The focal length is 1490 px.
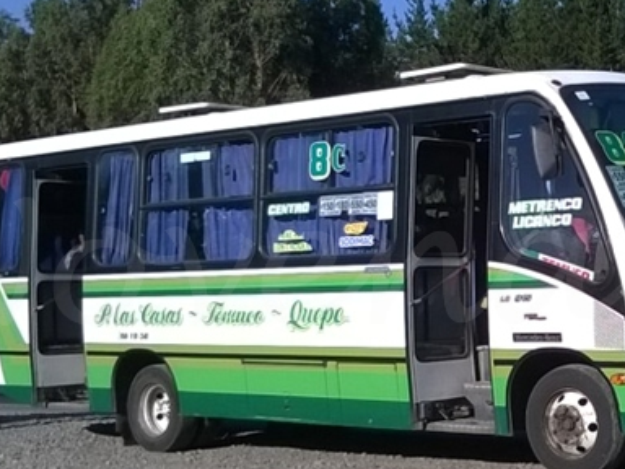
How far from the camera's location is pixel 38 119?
67320 mm

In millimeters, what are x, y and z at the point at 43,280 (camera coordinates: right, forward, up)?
(-2813, 15885, -489)

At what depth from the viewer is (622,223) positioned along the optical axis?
35.1 ft

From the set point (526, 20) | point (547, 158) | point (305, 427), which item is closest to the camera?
point (547, 158)

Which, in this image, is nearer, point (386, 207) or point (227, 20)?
point (386, 207)

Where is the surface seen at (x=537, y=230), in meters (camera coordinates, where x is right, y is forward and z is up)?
(1.72, 11.32, 0.03)

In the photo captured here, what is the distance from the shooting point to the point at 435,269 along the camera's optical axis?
12.2m

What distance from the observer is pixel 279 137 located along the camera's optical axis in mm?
13512

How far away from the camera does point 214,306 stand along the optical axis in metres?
13.9

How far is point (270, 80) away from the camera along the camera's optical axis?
171 feet

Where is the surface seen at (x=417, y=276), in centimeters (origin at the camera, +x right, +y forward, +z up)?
(85, 1214, -34)

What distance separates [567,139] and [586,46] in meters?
33.3

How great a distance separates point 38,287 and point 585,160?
22.9 feet

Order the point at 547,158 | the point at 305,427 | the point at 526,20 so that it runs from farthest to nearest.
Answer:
the point at 526,20, the point at 305,427, the point at 547,158

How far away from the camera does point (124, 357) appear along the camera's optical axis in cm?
1491

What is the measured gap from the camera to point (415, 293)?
12.1 meters

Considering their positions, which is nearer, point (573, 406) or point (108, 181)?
point (573, 406)

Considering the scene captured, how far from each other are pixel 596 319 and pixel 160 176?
5.42 meters

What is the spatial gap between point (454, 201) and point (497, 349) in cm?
145

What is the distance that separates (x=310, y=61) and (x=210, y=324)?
40442 mm

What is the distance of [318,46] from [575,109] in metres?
44.6

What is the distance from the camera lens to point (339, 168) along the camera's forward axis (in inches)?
508

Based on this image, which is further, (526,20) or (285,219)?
(526,20)
